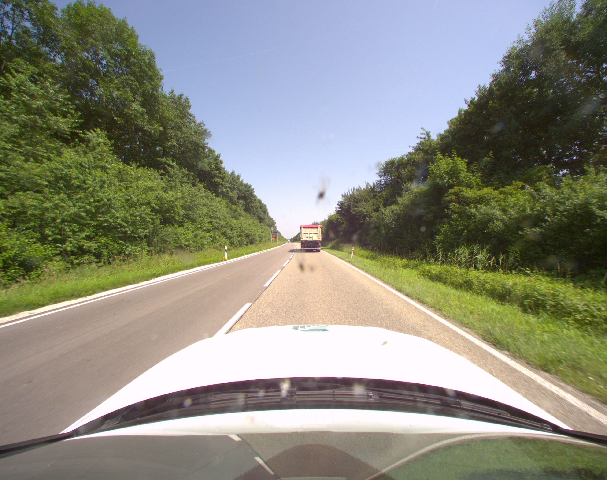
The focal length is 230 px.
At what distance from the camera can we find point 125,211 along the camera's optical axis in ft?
40.4

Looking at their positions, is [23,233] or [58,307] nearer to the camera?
[58,307]

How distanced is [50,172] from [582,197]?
19891 millimetres

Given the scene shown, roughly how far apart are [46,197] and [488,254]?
18.8 m

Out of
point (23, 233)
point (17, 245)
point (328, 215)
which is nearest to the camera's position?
point (17, 245)

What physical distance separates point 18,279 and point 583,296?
16.0 meters

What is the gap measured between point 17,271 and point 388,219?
20.5 m

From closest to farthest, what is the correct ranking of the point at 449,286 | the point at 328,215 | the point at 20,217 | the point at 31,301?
the point at 31,301
the point at 449,286
the point at 20,217
the point at 328,215

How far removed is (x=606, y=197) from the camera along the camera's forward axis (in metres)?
7.09

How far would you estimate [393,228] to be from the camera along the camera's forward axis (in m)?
19.2

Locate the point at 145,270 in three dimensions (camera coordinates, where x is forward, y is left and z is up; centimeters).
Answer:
(995, 710, -139)

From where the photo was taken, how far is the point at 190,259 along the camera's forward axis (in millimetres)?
14775

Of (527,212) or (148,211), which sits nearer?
(527,212)

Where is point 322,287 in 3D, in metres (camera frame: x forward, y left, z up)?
(7.15, -0.47, -1.53)

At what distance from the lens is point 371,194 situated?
3162cm

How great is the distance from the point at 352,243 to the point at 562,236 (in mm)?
26032

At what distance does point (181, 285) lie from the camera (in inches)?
304

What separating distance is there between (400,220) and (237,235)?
77.4ft

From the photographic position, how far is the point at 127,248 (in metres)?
12.0

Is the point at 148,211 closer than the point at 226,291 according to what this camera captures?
No

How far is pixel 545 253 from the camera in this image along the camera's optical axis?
7486 millimetres

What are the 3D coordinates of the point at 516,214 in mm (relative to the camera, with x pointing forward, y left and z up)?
(8702, -7981, 909)

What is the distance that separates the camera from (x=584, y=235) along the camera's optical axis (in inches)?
263
